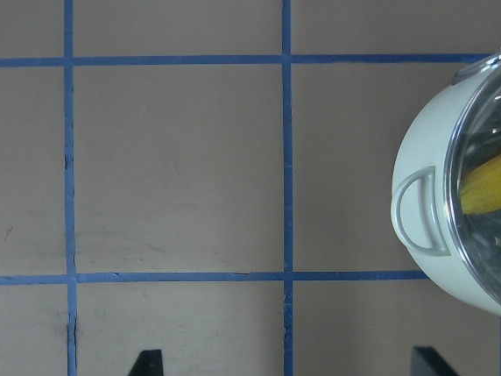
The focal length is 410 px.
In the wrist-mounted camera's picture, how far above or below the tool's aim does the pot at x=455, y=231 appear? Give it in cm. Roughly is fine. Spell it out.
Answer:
three centimetres up
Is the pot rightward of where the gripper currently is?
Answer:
yes
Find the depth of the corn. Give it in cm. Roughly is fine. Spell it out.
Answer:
thirty-six centimetres
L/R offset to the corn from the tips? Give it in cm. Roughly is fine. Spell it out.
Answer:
twenty-one centimetres right
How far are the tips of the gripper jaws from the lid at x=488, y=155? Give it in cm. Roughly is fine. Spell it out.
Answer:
thirty-three centimetres
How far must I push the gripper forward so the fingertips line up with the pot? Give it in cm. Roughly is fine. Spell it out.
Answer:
fifteen centimetres
